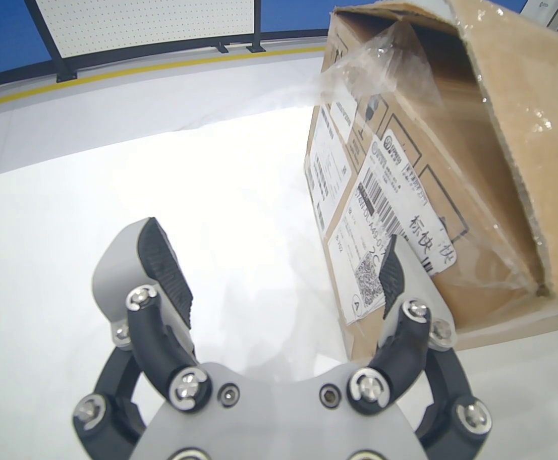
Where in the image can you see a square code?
[369, 273]

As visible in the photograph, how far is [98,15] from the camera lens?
4.717 feet

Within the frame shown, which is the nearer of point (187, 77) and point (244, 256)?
point (244, 256)

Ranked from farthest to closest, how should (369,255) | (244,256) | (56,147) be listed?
(56,147)
(244,256)
(369,255)

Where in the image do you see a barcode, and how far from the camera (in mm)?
[379, 202], 131 mm

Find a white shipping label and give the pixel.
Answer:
(386, 222)

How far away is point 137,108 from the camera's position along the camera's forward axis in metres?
1.453

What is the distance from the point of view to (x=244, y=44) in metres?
2.047

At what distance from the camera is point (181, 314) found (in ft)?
0.319

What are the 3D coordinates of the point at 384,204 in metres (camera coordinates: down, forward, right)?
(-0.014, 0.127, 0.056)

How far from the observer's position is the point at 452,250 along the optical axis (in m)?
0.086

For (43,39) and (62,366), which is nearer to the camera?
(62,366)

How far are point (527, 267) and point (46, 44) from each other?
240.9 centimetres

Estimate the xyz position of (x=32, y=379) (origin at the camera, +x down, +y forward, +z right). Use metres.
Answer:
(0.112, 0.165, -0.184)

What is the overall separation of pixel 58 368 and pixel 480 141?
292 mm

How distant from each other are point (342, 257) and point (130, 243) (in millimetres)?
147

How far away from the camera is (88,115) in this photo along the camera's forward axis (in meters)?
1.375

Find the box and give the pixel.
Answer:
[547, 126]

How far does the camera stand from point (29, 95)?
143.4cm

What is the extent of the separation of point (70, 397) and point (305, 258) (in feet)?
0.701

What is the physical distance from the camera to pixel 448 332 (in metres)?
0.079
